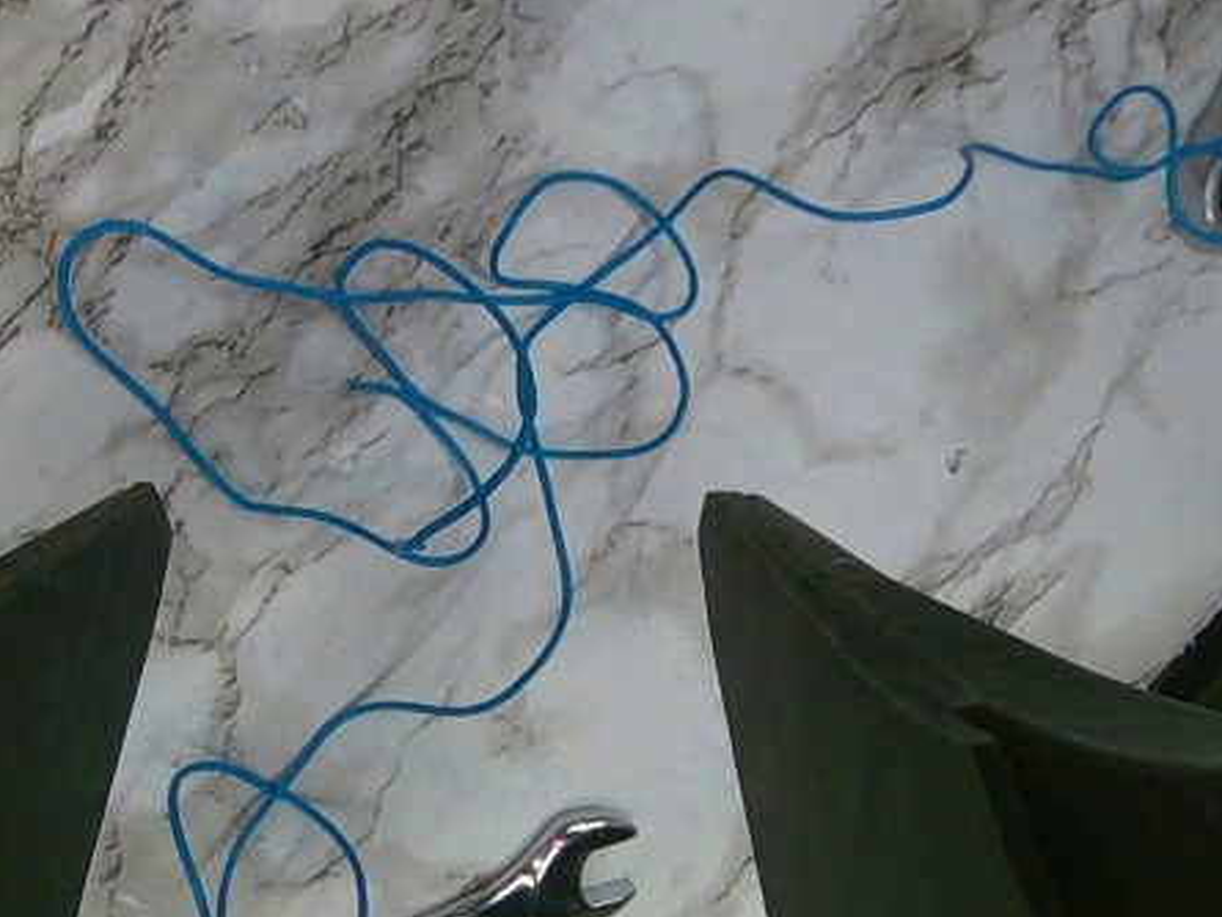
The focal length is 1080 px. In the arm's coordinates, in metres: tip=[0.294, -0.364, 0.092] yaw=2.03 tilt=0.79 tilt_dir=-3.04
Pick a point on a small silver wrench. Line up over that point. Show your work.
Small silver wrench: pixel (538, 888)
Spot straight below the gripper: (333, 427)
Gap right in the picture ≈ 0.045 m
Gap up in the picture ≈ -0.112 m
Picture right, in the arm's axes = (cos(yaw), sin(yaw)) = (cos(2.03), sin(2.03)) = (-0.443, 0.896)
Picture up, in the arm's axes = (-sin(yaw), cos(yaw)) = (-0.896, -0.443)
Move = gap right × picture right + gap up × picture up = 0.045 × (-0.443, 0.896) + (-0.112) × (-0.896, -0.443) = (0.080, 0.090) m
New position = tip + move = (0.294, -0.364) + (0.080, 0.090) = (0.374, -0.274) m
Length of the move = √(0.080² + 0.090²) = 0.120 m
Lined up already (within 0.02 m)? 0.120 ≥ 0.02, so no
